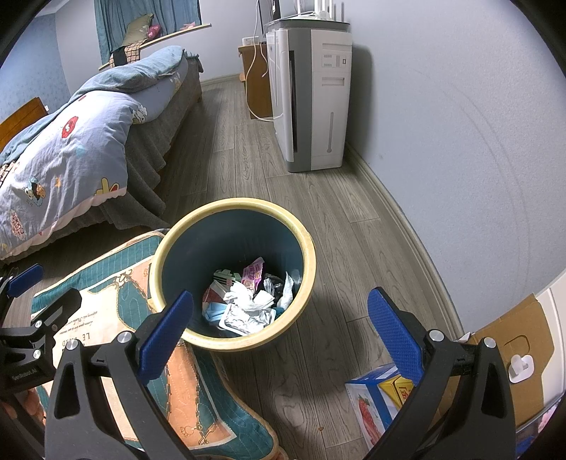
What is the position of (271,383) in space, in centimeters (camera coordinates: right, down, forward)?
(-2.0, 34.2, 40.6)

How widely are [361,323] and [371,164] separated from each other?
550mm

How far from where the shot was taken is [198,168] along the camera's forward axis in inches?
36.63

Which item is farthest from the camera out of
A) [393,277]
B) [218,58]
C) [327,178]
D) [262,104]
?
[218,58]

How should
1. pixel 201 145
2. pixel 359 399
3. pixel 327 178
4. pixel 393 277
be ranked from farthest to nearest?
pixel 201 145 > pixel 327 178 > pixel 393 277 > pixel 359 399

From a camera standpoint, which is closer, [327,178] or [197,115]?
[327,178]

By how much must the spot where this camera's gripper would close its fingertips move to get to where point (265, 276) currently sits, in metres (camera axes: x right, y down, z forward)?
(-0.034, 0.060, 0.339)

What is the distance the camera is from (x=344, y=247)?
0.626 m

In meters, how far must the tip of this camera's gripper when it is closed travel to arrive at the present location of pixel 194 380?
0.227

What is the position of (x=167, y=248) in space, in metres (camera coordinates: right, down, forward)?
(-0.190, 0.029, 0.333)

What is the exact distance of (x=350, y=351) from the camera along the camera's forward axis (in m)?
0.439

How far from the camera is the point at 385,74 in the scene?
1.515ft

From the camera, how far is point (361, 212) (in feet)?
2.318

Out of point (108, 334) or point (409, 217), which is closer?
point (108, 334)

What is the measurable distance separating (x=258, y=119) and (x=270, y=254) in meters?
1.100

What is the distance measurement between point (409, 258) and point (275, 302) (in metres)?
0.423

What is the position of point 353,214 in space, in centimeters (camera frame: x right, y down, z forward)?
(24.6, -5.7, 70.4)

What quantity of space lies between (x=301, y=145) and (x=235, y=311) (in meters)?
0.626

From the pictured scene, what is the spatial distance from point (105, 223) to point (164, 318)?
1.008 meters

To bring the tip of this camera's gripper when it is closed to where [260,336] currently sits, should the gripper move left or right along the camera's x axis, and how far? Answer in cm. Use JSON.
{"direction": "left", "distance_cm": 2.4}

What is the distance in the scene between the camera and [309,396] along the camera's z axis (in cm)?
38.0

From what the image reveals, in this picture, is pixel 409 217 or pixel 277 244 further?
pixel 409 217

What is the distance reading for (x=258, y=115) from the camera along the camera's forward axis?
1.236 m

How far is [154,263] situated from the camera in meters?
0.304

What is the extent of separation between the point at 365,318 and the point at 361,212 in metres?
0.366

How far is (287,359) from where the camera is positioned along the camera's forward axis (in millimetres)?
441

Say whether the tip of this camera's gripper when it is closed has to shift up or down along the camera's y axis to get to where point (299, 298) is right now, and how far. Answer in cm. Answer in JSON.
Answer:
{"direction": "down", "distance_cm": 4.7}
